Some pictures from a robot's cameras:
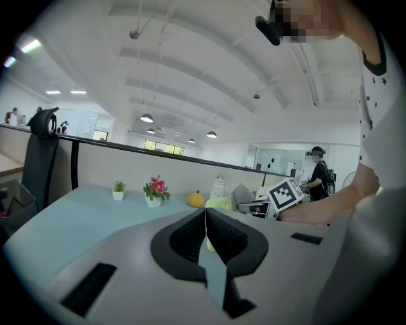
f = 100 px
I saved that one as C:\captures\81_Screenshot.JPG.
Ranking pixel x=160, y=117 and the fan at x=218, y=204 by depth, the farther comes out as pixel x=160, y=117.
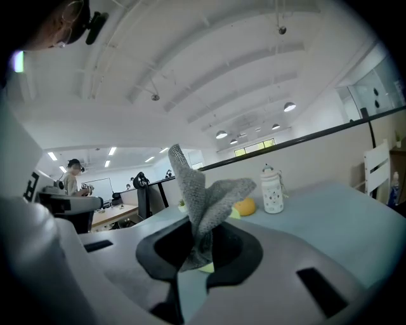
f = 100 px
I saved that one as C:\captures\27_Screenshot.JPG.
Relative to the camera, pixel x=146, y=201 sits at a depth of 76 cm.
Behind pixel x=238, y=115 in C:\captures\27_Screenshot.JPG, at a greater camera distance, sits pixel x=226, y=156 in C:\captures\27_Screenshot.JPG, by 188 cm.
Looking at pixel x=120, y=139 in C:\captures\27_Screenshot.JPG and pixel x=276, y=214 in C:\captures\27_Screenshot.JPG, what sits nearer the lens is pixel x=276, y=214 in C:\captures\27_Screenshot.JPG.
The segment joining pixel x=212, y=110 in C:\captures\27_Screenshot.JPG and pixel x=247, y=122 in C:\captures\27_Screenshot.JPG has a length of 293 cm.
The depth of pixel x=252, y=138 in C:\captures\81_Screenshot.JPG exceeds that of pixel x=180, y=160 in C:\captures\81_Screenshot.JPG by 357 cm.
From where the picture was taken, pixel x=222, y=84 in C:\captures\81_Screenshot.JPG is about 285 cm away.
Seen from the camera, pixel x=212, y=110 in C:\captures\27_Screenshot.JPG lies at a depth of 394 cm.
